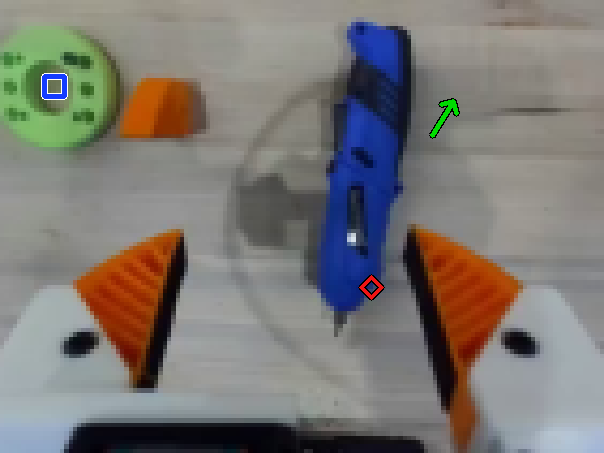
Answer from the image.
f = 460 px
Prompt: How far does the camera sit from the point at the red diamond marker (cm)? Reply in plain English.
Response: Estimated at 34.1 centimetres.

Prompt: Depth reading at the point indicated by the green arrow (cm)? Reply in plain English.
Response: Maybe 34.5 centimetres.

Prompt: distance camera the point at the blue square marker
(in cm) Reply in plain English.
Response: I'd say 34.7 centimetres.

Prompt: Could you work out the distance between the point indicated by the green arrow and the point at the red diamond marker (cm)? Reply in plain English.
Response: Around 15.2 centimetres, point to point.

